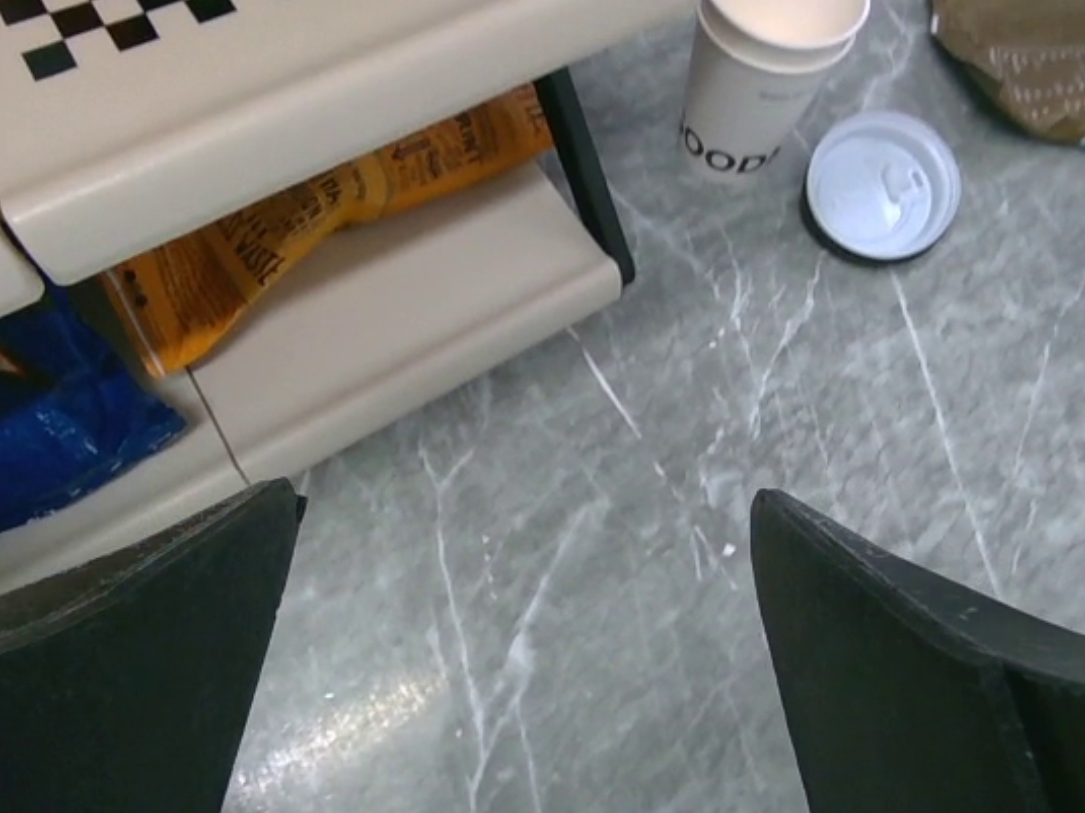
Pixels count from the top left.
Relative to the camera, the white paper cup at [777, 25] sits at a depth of 40.9 cm.
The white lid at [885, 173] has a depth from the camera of 49.2 cm.
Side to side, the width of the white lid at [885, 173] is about 9.1 cm.
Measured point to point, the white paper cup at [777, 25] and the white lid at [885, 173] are 13.3 cm apart.
